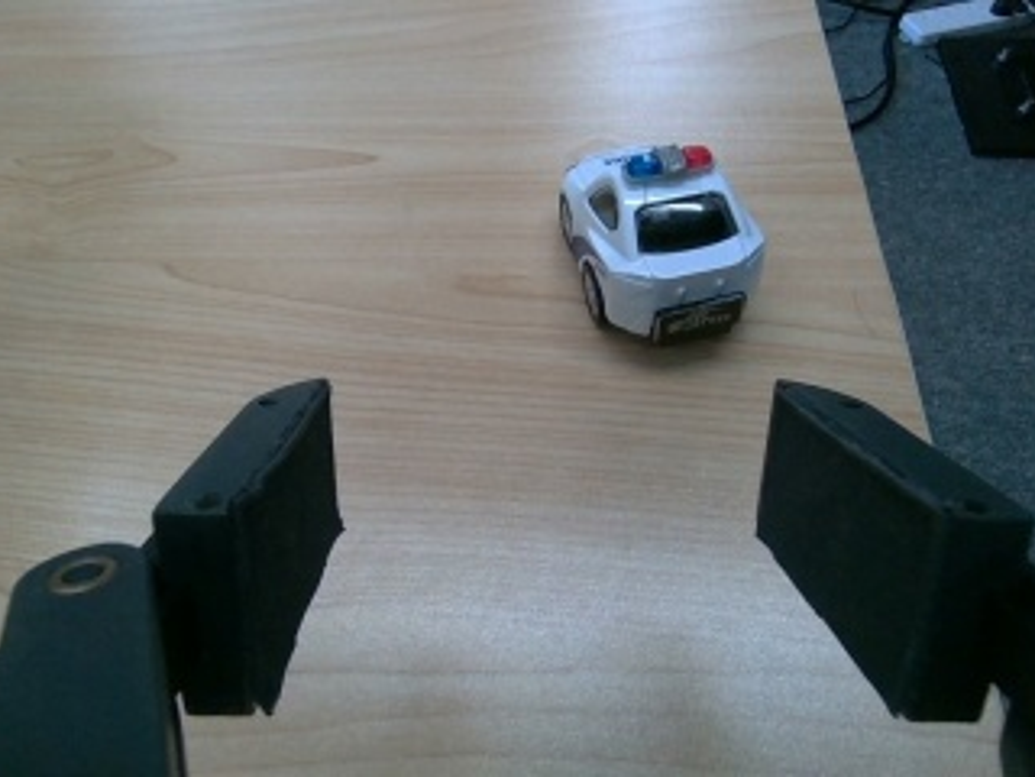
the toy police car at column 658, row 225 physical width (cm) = 4.4
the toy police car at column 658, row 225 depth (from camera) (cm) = 16.4
